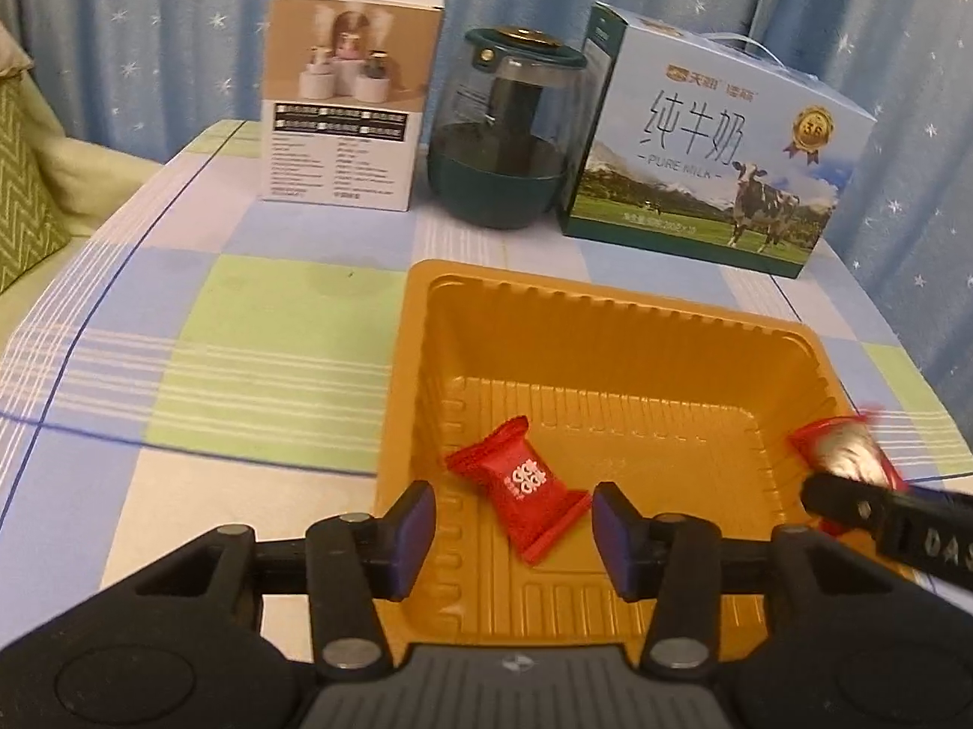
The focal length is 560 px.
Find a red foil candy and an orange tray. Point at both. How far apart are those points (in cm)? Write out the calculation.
Red foil candy: at (537, 510), depth ≈ 27.2 cm
Orange tray: at (678, 401), depth ≈ 37.1 cm
Offset across the image ≈ 11.1 cm
Depth offset = 37.1 - 27.2 = 9.9 cm
Distance = sqrt(offset across the image^2 + depth offset^2) = sqrt(11.1^2 + 9.9^2) = 14.9 cm
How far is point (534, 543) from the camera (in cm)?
26.9
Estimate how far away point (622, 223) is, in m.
0.503
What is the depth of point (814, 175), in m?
0.477
